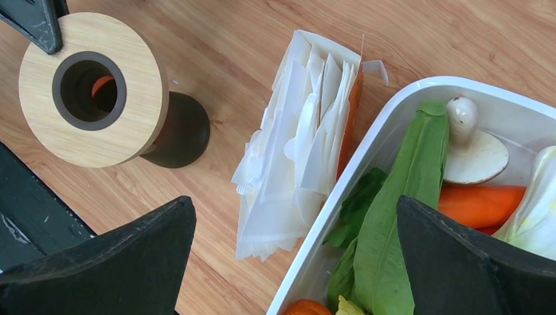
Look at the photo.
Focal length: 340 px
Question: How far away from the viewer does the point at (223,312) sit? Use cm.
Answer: 39.2

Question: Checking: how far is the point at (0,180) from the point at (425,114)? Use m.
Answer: 0.534

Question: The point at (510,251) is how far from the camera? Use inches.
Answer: 3.3

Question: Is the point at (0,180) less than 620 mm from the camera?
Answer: Yes.

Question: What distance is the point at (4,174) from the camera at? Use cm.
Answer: 47.2

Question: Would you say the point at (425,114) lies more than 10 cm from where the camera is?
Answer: Yes.

